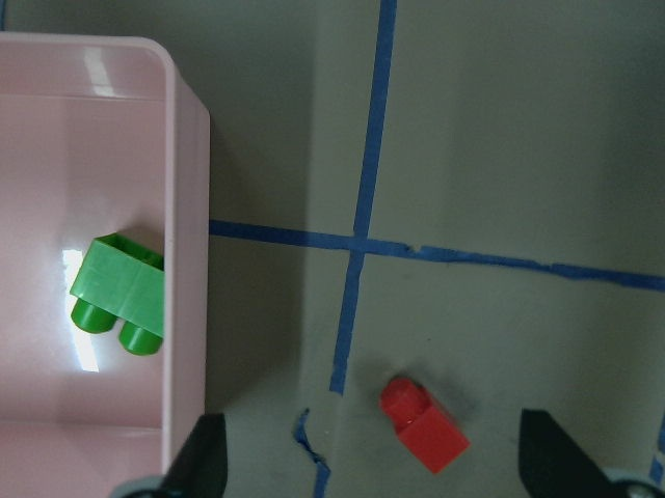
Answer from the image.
Input: Quick one: lateral offset from the jaws to the green brick at (x=115, y=297)? Round it. Don't use digits.
Output: Left fourteen centimetres
Input: to get to the red brick at (x=420, y=422), which way does the gripper go and how far on each axis
Round it. Don't use digits.
Output: Right four centimetres, then down seven centimetres, then forward fourteen centimetres
Input: Approach-axis distance from fingertips to the green brick at (x=115, y=297), please. Round it. Don't use digits.
Output: Twelve centimetres
Input: End effector frame, image vertical: up or down toward the green brick at (x=115, y=297)?
Output: Up
